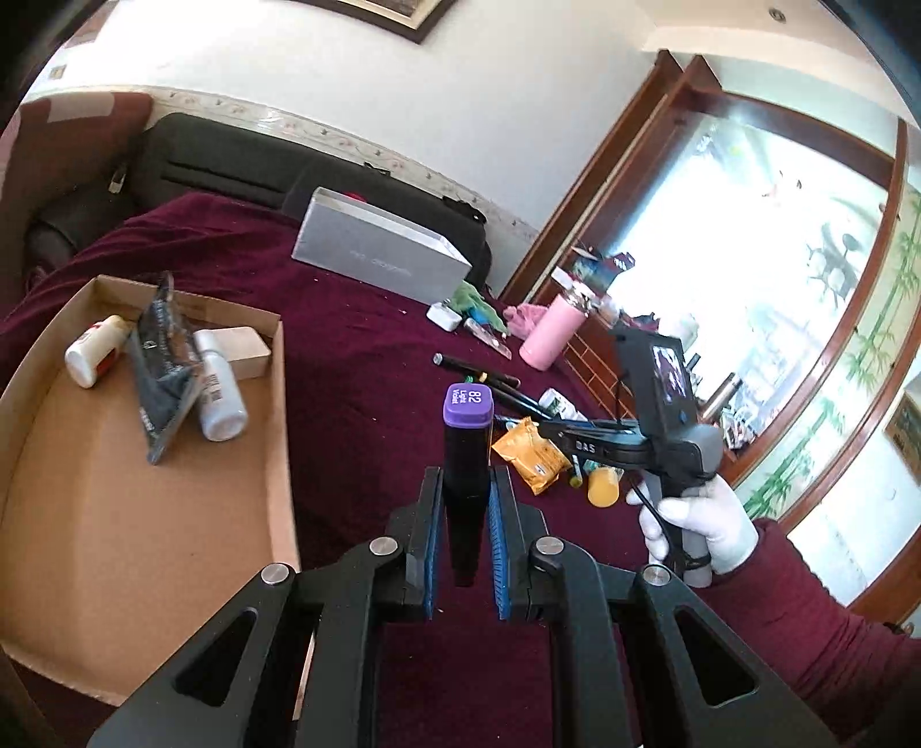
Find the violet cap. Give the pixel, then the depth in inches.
column 468, row 407, 3.8 inches

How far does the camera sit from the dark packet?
6.3 inches

